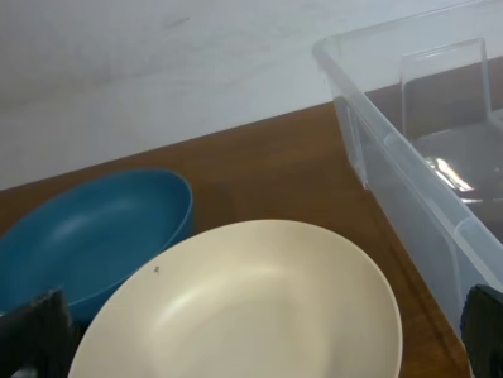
Is the round cream shallow bowl at (x=258, y=311) rightward of where the gripper currently is?
no
What's the distance from my viewpoint to the round cream shallow bowl at (x=258, y=311)? Tell me briefly.
31.3 centimeters or so.
Where does the round cream shallow bowl at (x=258, y=311) lie vertically with respect to the gripper's line of approach, according to the wrist camera? Tell me briefly.
16.5 centimeters down in the wrist view.
